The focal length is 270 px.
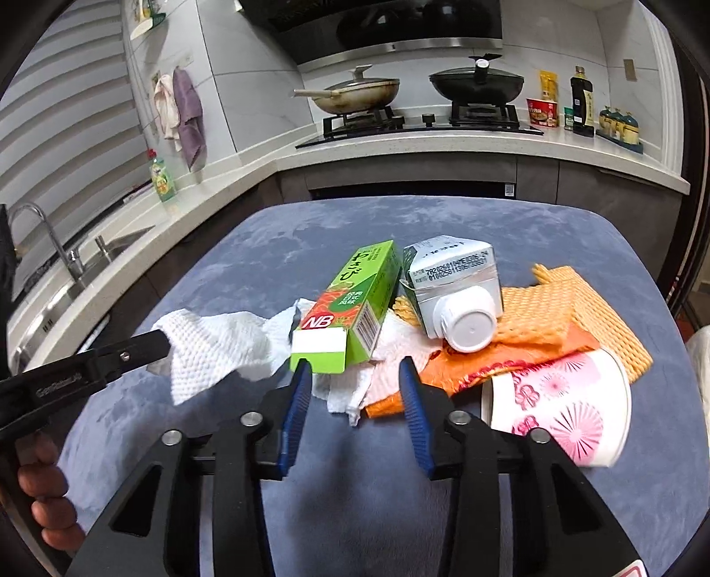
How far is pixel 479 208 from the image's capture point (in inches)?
14.41

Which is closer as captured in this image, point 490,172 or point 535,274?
point 535,274

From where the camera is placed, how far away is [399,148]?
23.72 inches

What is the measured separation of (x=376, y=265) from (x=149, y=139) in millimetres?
1196

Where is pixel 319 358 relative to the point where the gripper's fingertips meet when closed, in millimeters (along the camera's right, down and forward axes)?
(-21, -5, 14)

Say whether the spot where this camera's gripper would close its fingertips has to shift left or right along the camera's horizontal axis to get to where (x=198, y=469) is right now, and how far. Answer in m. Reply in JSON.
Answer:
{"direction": "left", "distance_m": 0.050}

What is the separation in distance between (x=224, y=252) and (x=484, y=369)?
418mm

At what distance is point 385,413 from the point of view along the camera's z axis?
0.148 m

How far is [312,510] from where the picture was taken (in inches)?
4.99

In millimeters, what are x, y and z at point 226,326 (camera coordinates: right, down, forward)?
(-89, 19, 174)

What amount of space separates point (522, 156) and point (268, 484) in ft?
2.453

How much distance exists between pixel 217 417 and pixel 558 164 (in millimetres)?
798

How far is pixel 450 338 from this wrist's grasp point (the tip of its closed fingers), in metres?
0.048

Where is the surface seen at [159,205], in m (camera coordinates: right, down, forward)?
(-0.731, -0.345, 0.784)

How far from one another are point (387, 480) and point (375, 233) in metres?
0.291

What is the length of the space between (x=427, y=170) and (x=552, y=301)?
594 mm

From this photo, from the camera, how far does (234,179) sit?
0.615 m

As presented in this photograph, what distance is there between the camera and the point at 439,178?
632mm

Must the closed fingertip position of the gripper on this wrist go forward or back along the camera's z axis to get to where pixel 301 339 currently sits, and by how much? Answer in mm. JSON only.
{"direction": "forward", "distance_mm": 21}

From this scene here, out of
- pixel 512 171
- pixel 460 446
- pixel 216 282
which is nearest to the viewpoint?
pixel 460 446

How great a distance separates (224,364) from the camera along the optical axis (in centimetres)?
15.6

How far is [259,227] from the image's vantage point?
45.9 centimetres

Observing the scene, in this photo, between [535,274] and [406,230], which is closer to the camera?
[535,274]

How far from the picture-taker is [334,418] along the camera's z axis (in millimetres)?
174

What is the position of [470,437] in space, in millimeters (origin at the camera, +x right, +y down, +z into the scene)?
(33, 40, 68)

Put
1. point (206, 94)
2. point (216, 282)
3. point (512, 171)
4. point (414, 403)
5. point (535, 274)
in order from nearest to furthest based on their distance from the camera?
1. point (414, 403)
2. point (535, 274)
3. point (216, 282)
4. point (512, 171)
5. point (206, 94)

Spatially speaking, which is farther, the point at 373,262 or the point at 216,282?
the point at 216,282
